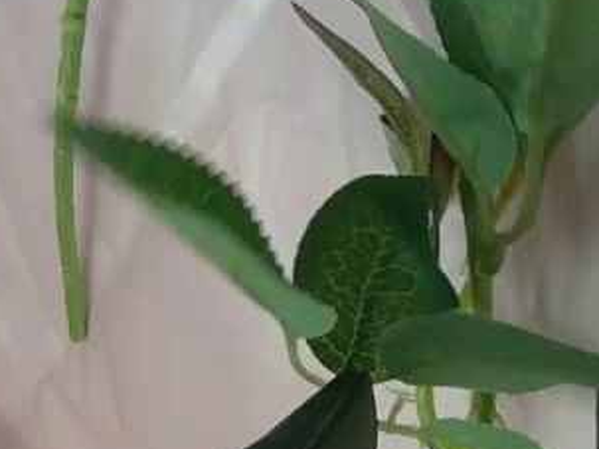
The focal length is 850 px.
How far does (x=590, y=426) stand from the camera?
0.560 feet

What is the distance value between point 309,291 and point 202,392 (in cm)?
13.6

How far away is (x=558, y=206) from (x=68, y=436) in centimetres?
24.8

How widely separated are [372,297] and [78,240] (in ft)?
0.55

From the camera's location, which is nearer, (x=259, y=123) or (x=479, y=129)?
(x=479, y=129)

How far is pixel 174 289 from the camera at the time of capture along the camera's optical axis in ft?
0.85

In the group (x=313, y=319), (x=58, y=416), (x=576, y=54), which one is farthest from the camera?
(x=58, y=416)

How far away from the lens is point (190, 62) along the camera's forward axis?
8.62 inches

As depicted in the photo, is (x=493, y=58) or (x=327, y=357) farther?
(x=327, y=357)

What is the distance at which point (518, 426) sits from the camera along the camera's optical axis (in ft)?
0.61

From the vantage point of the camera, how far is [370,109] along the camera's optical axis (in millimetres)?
184

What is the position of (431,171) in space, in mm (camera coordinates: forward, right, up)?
(149, 24, 9)

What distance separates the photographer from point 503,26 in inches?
4.42

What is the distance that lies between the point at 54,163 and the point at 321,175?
105mm

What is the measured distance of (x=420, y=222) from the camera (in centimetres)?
14.2

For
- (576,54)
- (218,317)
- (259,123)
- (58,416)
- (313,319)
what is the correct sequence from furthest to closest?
(58,416) > (218,317) > (259,123) > (313,319) > (576,54)

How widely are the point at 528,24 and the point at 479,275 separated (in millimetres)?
51

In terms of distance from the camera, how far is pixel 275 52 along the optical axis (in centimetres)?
19.7

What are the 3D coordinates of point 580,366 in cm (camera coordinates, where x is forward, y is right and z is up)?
(13.3, 4.6, -2.3)

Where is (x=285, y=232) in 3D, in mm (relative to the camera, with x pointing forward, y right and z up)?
(217, -3, -2)

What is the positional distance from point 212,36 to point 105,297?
11.1 centimetres

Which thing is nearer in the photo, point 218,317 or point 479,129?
point 479,129

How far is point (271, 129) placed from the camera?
0.21m
